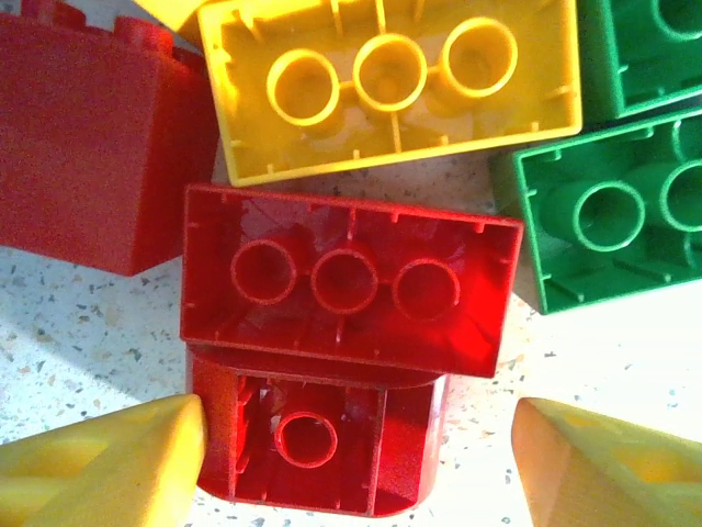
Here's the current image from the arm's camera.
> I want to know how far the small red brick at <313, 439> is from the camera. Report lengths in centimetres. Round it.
9 cm.
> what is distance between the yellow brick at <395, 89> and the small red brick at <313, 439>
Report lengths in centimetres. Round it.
8 cm.
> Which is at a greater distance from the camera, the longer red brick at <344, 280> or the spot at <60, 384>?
The spot at <60, 384>.
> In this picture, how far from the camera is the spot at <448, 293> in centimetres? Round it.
8 cm.
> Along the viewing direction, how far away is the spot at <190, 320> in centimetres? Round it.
9 cm.
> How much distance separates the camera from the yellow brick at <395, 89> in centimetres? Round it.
9 cm.
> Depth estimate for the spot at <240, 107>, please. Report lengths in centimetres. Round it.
8 cm.
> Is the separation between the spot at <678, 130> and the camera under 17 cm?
Yes.
